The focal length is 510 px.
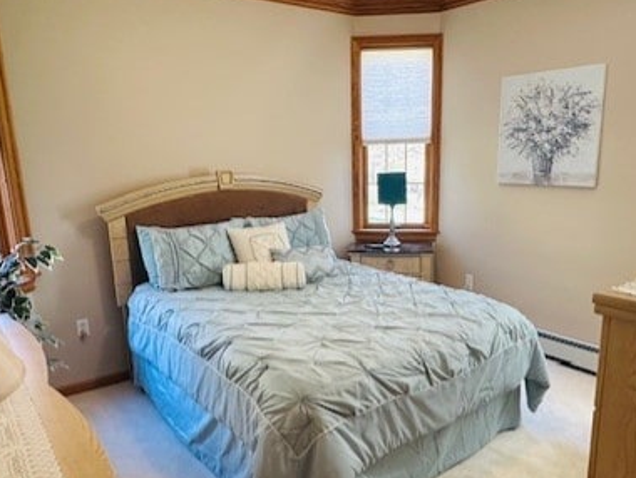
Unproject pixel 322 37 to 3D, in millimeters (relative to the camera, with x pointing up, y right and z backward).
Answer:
(1614, 24, -4242)

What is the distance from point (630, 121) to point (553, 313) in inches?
55.4

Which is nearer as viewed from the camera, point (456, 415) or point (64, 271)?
point (456, 415)

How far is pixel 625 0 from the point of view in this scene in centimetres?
333

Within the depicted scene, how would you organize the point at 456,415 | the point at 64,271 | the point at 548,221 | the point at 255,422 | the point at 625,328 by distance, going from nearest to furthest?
the point at 625,328, the point at 255,422, the point at 456,415, the point at 64,271, the point at 548,221

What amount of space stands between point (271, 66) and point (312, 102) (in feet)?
1.47

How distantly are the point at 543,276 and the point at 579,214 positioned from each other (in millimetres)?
539

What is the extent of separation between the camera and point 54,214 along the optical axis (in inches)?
123

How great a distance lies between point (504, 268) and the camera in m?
4.17

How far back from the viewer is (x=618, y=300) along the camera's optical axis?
1.00m

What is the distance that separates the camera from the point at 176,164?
3.64 metres

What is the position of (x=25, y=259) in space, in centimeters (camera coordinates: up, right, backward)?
(-12, -158, -268)

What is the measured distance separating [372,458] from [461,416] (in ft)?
2.02

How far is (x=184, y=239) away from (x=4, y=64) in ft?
4.65

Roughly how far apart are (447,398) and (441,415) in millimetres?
79

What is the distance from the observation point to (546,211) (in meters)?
3.85

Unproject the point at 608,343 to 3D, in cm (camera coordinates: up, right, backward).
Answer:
(-21, 57, -102)

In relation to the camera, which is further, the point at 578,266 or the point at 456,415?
the point at 578,266

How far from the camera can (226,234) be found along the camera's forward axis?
139 inches

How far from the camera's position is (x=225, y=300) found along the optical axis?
300 cm

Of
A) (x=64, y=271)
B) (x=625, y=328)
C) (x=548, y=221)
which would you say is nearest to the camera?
(x=625, y=328)

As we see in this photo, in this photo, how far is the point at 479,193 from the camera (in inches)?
168
